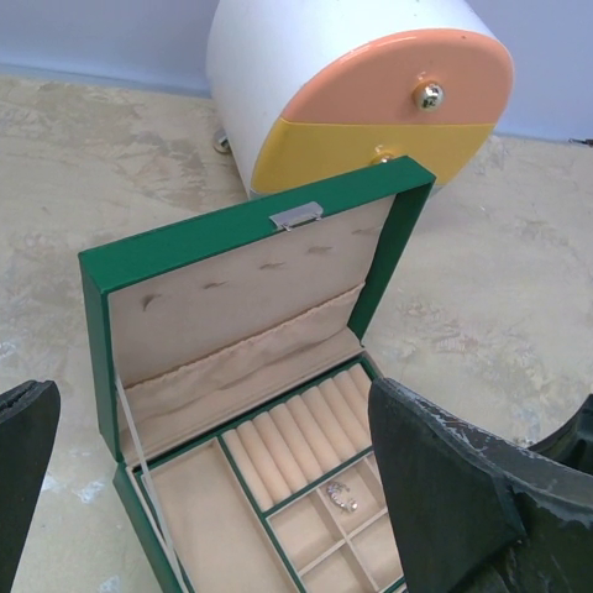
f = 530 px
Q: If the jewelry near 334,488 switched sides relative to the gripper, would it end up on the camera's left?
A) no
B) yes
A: B
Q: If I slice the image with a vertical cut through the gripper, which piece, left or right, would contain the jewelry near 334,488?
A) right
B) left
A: A
